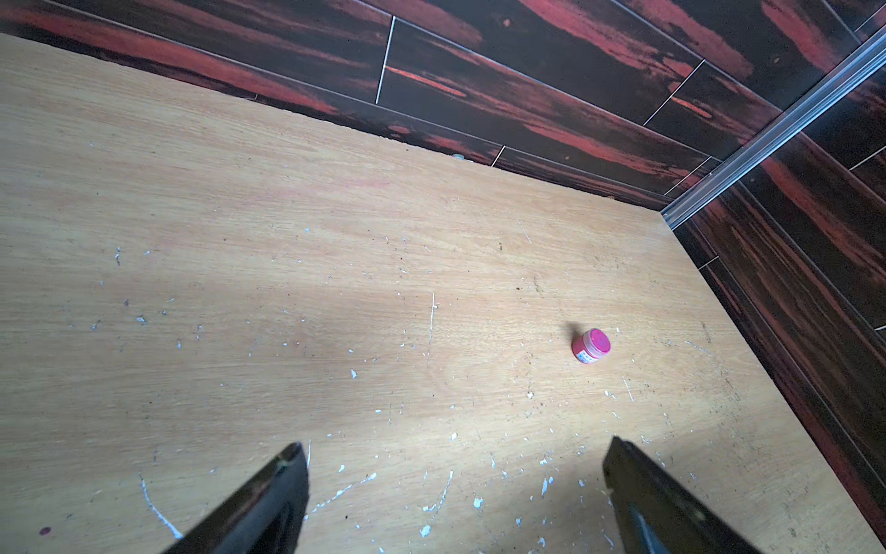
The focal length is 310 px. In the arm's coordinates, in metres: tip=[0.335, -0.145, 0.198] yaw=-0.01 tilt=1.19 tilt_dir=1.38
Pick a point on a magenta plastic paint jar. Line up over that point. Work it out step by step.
Magenta plastic paint jar: at (592, 347)
Where the gripper would land: (352, 509)
Gap right in the picture ≈ 0.245 m
Gap up in the picture ≈ 0.155 m
Picture right, in the arm's axes = (cos(yaw), sin(yaw)) = (cos(-0.01), sin(-0.01)) = (1.000, -0.010)
Picture up, in the arm's axes = (-sin(yaw), cos(yaw)) = (0.010, 1.000)
Move = gap right · picture right + gap up · picture up = 0.245 · (1.000, -0.010) + 0.155 · (0.010, 1.000) = (0.247, 0.153) m
Goal = tip + move = (0.335, -0.145) + (0.247, 0.153) = (0.582, 0.008) m
Distance to move = √(0.247² + 0.153²) = 0.291 m
Lined up already (within 0.02 m)? 0.291 ≥ 0.02, so no
